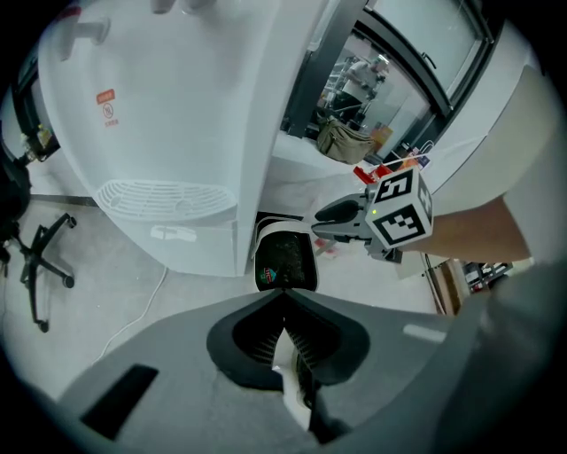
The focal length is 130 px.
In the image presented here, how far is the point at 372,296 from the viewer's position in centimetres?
66.1

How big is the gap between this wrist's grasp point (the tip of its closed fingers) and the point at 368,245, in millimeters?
146

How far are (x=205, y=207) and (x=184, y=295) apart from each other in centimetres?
50.1

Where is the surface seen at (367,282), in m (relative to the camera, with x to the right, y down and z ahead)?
(0.513, 0.354, 0.706)

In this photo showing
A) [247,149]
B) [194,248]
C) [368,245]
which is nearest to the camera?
[247,149]

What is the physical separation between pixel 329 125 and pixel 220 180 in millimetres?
547

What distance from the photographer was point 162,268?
436 mm

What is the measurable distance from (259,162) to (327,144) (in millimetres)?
530

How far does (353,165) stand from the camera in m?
0.61

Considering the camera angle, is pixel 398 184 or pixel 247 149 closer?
pixel 247 149

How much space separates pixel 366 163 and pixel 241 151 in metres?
0.89

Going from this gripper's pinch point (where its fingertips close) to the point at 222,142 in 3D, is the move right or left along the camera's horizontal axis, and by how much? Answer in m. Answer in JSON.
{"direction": "left", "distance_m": 0.068}

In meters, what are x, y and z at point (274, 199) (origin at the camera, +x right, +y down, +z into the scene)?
(-0.041, -0.113, 0.576)

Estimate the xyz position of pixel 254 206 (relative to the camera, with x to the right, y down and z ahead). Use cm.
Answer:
(-3.8, -2.5, 17.4)

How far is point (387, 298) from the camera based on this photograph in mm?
680

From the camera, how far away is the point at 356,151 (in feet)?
1.71

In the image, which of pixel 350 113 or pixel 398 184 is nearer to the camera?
pixel 398 184

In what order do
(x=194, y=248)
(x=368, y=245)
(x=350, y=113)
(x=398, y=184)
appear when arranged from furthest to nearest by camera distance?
1. (x=350, y=113)
2. (x=194, y=248)
3. (x=368, y=245)
4. (x=398, y=184)

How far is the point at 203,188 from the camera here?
0.15 meters

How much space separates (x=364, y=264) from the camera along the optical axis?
772mm

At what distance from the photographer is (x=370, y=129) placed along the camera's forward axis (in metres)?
0.85

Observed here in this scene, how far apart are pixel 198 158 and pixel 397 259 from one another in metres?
0.33

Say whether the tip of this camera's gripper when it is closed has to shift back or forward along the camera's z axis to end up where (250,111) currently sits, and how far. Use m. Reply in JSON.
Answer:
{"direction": "back", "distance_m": 0.026}

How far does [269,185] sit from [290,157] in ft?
0.44

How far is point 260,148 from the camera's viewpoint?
0.11m

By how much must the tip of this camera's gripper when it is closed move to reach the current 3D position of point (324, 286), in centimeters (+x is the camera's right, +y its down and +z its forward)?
(19.9, 26.0, 51.3)
